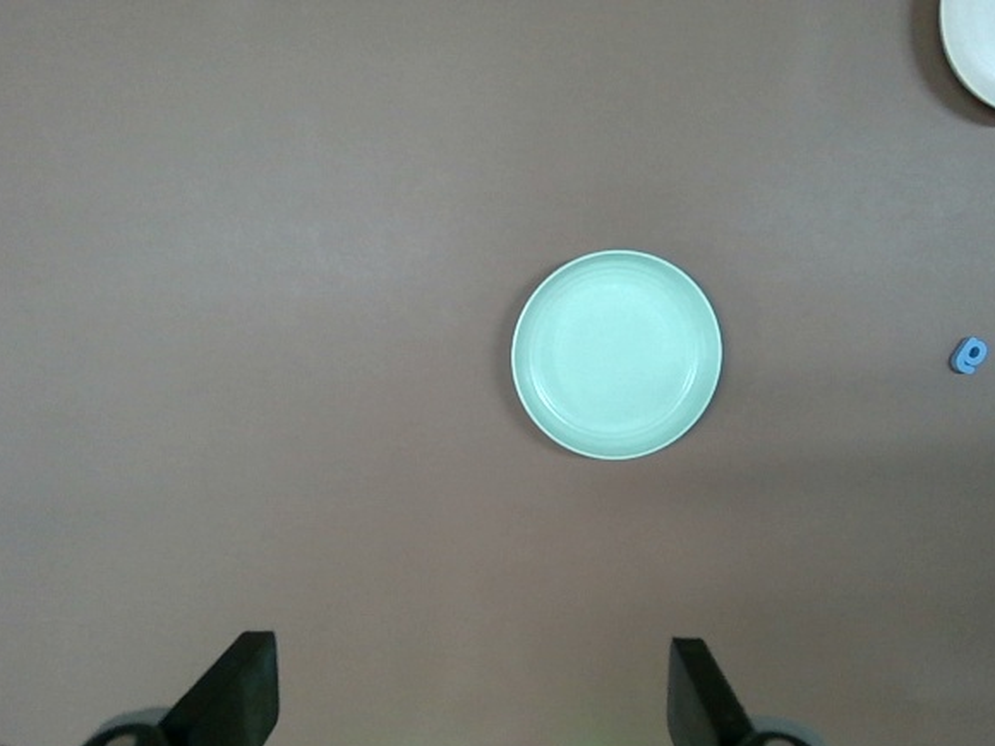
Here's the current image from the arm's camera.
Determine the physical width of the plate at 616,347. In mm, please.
Approximately 200 mm.
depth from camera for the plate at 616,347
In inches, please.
25.7 in from the camera.
